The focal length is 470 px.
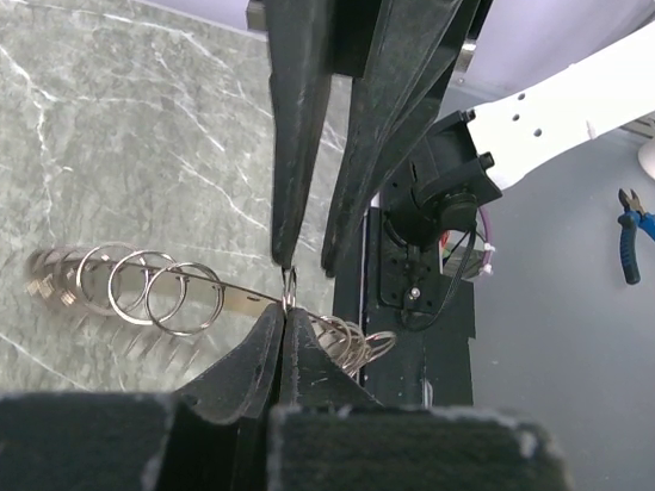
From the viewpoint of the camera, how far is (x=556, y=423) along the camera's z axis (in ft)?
1.584

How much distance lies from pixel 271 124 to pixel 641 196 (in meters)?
0.554

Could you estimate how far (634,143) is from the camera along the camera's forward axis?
2.503ft

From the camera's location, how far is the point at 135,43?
1.769 ft

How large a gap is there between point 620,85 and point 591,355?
31.9cm

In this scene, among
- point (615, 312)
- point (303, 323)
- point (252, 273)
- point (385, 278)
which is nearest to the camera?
point (303, 323)

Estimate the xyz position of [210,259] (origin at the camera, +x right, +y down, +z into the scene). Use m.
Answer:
(-0.113, 0.013, 0.446)

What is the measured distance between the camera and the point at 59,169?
17.25 inches

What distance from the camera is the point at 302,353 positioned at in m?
0.101

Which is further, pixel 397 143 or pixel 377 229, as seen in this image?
pixel 377 229

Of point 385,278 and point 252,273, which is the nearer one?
point 252,273

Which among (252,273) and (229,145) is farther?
(229,145)

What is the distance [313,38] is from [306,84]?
0.010 m

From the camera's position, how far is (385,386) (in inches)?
17.40

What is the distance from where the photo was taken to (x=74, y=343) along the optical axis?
0.374m

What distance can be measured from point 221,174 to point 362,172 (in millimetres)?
396

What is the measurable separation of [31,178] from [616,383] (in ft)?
2.139

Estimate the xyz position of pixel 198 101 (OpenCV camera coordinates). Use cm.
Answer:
(-14.7, -16.3, 52.9)

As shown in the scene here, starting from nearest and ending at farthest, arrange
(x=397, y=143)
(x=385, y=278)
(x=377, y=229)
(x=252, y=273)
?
1. (x=397, y=143)
2. (x=252, y=273)
3. (x=385, y=278)
4. (x=377, y=229)

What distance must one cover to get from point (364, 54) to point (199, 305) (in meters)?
0.314

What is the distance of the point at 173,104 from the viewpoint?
0.516 metres

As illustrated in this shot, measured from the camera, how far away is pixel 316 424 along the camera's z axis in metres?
0.032

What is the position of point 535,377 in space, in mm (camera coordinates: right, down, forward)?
(221, 141, 500)
